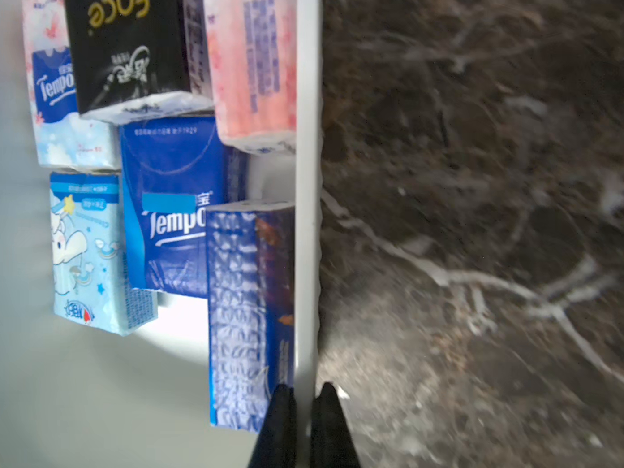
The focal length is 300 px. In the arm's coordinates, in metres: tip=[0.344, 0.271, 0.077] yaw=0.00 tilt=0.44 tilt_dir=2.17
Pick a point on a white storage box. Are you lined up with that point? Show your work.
White storage box: pixel (78, 404)
Spot straight below the gripper: (301, 395)
Gap right in the picture ≈ -0.129 m
Gap up in the picture ≈ -0.046 m
Picture right, in the arm's axes = (cos(yaw), sin(yaw)) = (cos(0.00), sin(0.00)) = (1.000, 0.000)
Picture up, in the arm's axes = (-sin(yaw), cos(yaw)) = (0.000, 1.000)
Move = gap right · picture right + gap up · picture up = -0.129 · (1.000, 0.000) + (-0.046) · (0.000, 1.000) = (-0.129, -0.046) m
Target = tip + move = (0.344, 0.271) + (-0.129, -0.046) = (0.215, 0.225) m
Distance to move = √((-0.129)² + (-0.046)²) = 0.137 m
Lined up (within 0.02 m)? 0.137 ≥ 0.02, so no
